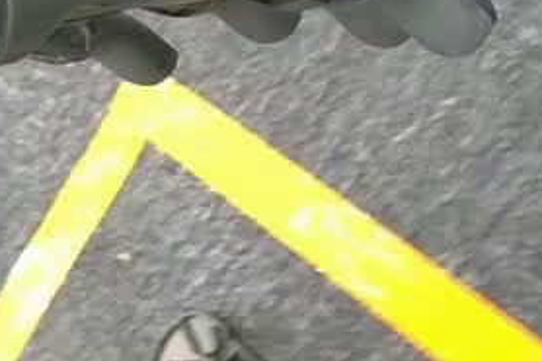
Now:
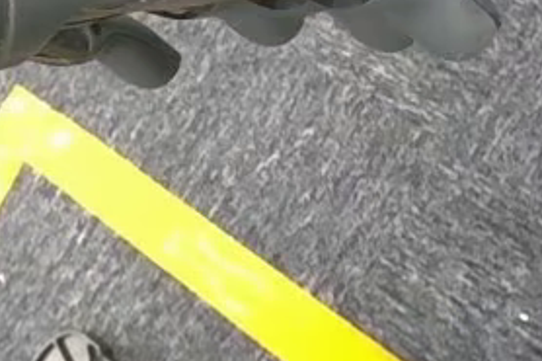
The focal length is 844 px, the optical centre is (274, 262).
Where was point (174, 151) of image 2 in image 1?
[304, 125]
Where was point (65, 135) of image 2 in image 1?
[190, 110]
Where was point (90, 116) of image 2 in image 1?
[216, 89]
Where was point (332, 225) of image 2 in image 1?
[475, 201]
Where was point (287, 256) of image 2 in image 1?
[426, 235]
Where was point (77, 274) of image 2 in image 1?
[201, 253]
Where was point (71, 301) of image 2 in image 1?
[195, 281]
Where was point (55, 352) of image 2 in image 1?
[181, 333]
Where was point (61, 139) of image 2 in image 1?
[185, 114]
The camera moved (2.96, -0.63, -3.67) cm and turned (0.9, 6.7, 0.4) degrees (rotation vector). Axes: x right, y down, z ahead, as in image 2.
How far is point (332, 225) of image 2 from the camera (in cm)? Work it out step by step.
In image 1: (475, 201)
Lens distortion: small
With the camera's turn undone = (475, 201) rotated by (-0.9, -6.7, -0.4) degrees = (373, 214)
Disparity in x = 373 - 332 = 41 px
Pixels from centre = 373 - 274 = 99 px
Depth = (focal length * move right - pixels from centre * move ahead) / disparity = (844 * 2.96 - 99 * (-3.67)) / 41 = (2498.24 - (-363.33)) / 41 = 2861.57 / 41 = 69.8 cm
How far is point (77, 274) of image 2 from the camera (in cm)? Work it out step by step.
In image 1: (201, 253)
Lens distortion: small
With the camera's turn undone = (201, 253) rotated by (-0.9, -6.7, -0.4) degrees = (100, 267)
Disparity in x = 100 - 77 = 23 px
Pixels from centre = 100 - 274 = -174 px
Depth = (focal length * move right - pixels from centre * move ahead) / disparity = (844 * 2.96 - (-174) * (-3.67)) / 23 = (2498.24 - 638.58) / 23 = 1859.66 / 23 = 80.9 cm
